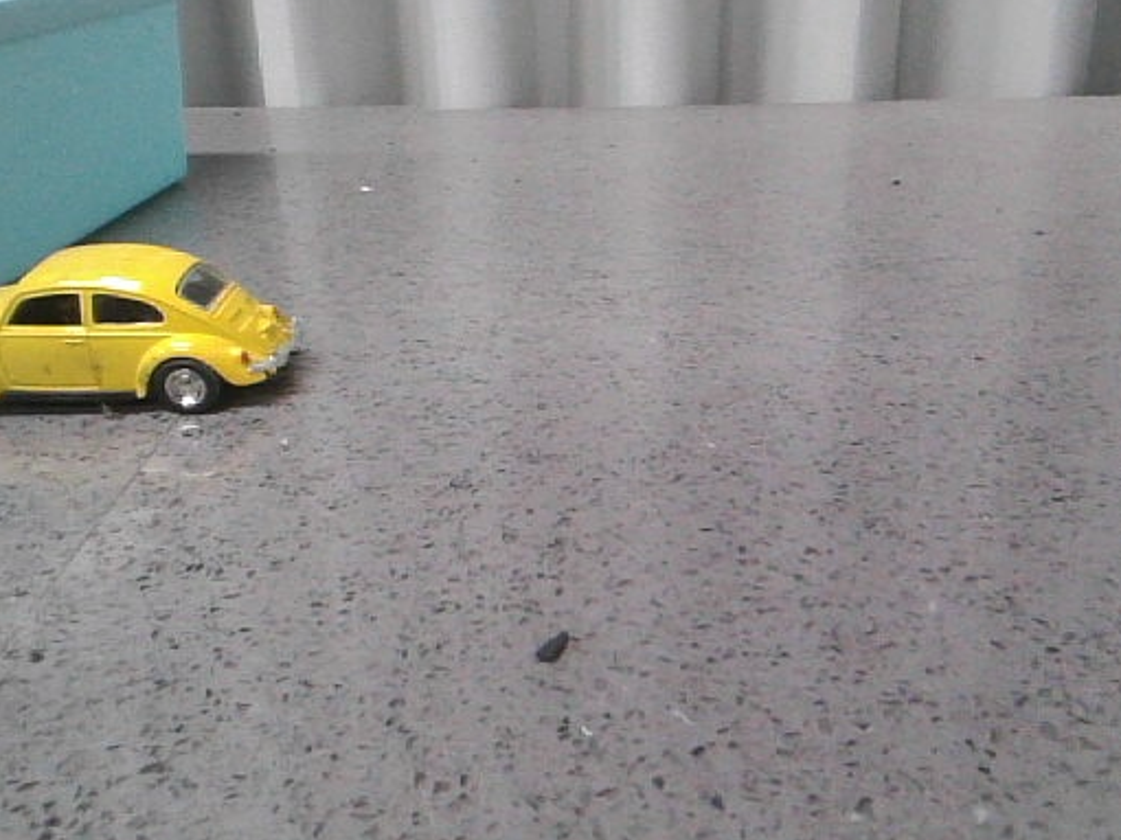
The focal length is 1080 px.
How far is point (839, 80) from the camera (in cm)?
71.2
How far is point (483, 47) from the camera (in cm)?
71.0
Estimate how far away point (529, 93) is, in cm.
75.9
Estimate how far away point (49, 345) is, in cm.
30.2
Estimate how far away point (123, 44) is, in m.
0.48
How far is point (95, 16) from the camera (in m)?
0.44
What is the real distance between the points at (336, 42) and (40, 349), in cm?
48.3
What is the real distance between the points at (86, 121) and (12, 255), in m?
0.08
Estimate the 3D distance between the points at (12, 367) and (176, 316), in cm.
5.0
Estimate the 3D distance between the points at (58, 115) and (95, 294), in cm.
16.9
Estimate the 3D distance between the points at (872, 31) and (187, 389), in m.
0.56
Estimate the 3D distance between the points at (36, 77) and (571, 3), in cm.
44.3
